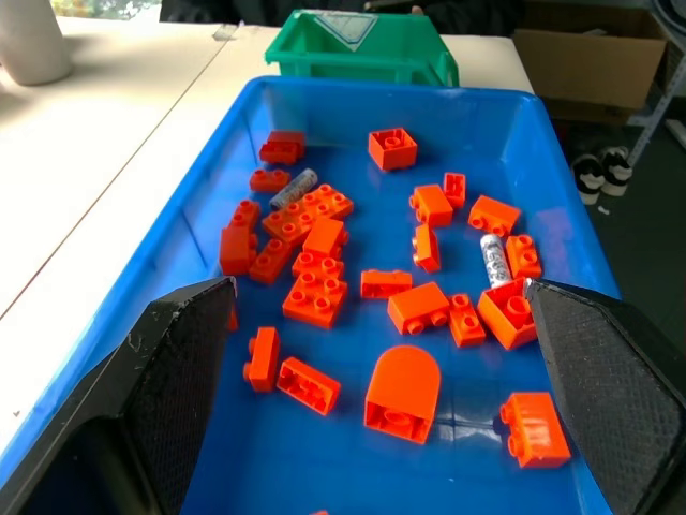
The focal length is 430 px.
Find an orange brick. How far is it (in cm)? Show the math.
Pixel: (430, 203)
Endpoints: (416, 214), (446, 199)
Size in pixels = √((446 − 416)² + (214 − 199)²) = 34 px
Real size ≈ 2.3 cm
Depth = focal length × real size ÷ size in pixels = 430 × 2.3 ÷ 34 = 29.1 cm
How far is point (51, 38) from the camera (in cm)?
46.1
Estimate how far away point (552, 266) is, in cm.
24.3
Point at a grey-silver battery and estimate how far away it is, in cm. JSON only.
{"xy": [303, 182], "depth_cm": 31.7}
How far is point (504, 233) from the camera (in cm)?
28.6
